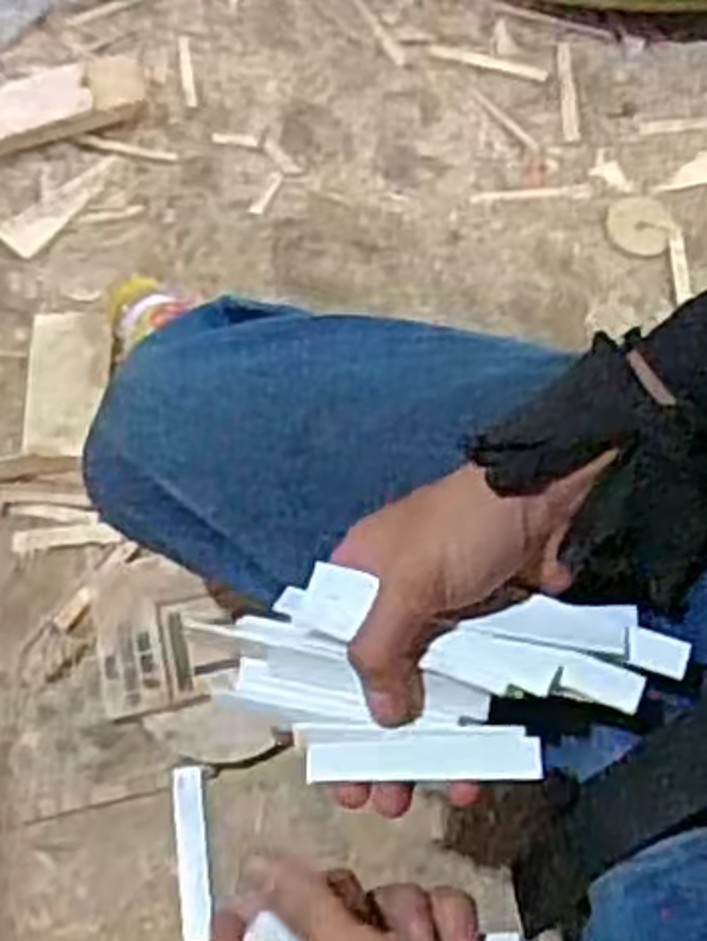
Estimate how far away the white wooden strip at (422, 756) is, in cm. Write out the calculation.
Edge pixels: (304, 759), (542, 754)
Actual span: about 8.5 cm
Span in pixels = sqrt((542 - 304)^2 + (759 - 754)^2) = 238 px
Focal length: about 1220 px
Depth = focal length * actual span / span in pixels = 1220 * 8.5 / 238 = 43.6 cm
